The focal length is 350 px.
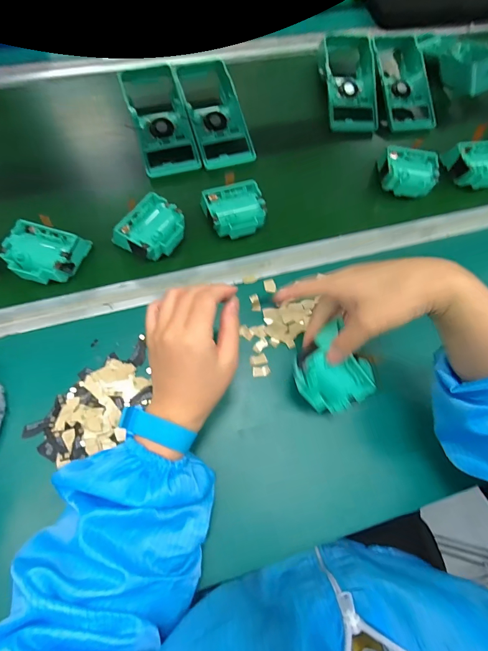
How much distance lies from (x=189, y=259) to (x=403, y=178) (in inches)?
12.72

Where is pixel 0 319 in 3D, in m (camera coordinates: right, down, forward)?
(-0.282, -0.007, 0.407)

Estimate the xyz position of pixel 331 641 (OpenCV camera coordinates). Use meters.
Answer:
(0.056, 0.201, 0.224)

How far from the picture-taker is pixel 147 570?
0.921ft

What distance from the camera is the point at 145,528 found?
28.3cm

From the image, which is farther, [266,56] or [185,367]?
[266,56]

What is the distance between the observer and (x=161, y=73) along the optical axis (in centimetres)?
53.9

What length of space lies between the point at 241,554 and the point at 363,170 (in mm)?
551

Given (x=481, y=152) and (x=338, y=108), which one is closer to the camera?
(x=481, y=152)

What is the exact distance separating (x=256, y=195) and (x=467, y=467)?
387 millimetres

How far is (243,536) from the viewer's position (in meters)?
0.359

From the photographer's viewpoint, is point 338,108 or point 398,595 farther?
point 338,108

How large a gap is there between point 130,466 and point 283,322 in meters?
0.236

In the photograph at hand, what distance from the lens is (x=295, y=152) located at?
57.9 centimetres

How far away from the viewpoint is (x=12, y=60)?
1.982 ft

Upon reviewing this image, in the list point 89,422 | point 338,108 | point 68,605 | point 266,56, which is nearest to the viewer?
point 68,605

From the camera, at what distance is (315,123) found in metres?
0.580

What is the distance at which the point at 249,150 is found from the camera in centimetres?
52.4

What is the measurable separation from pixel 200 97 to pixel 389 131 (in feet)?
1.034

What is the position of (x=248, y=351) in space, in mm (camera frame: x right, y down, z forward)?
(5, 31, 417)

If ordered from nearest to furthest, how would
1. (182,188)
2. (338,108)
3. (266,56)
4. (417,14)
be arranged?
(182,188) < (338,108) < (266,56) < (417,14)

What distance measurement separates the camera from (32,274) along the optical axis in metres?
0.406

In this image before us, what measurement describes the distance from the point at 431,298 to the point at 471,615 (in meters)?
0.223
